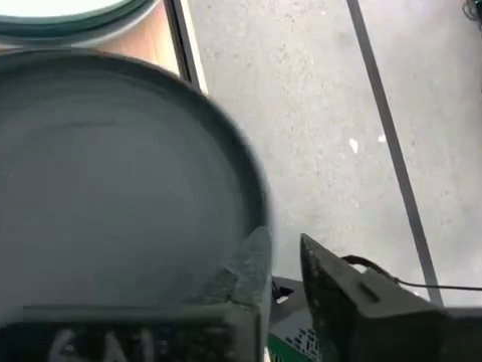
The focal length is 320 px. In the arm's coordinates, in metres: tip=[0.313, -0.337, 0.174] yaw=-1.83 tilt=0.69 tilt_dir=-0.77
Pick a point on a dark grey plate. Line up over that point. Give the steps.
Dark grey plate: pixel (78, 191)
Going straight down, the gripper lands at: (197, 248)
Offset right in the image ≈ -0.077 m
Offset up in the image ≈ 0.034 m
Image right, in the arm's axes = (cos(yaw), sin(yaw)) = (cos(-1.83), sin(-1.83)) = (-0.256, -0.967)
Image up, in the arm's axes = (-sin(yaw), cos(yaw)) = (0.967, -0.256)
Move = offset right × image right + offset up × image up = -0.077 × (-0.256, -0.967) + 0.034 × (0.967, -0.256) = (0.053, 0.066) m
Target = tip + move = (0.313, -0.337) + (0.053, 0.066) = (0.366, -0.271) m
Distance to move = √(0.053² + 0.066²) = 0.085 m
Lined up before the move (within 0.02 m)? 0.085 ≥ 0.02, so no
